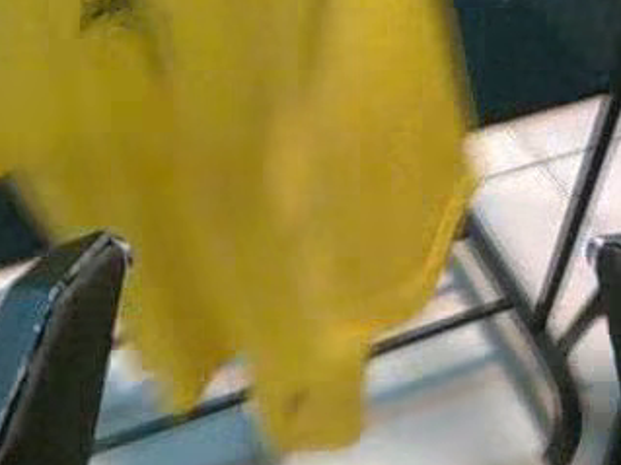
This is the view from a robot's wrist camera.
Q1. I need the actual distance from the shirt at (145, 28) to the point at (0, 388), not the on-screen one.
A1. 14.1 inches

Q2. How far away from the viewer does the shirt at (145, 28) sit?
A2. 16.1 inches

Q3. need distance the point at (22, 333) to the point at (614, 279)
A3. 3.0 inches

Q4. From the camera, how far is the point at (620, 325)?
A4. 4.2 inches

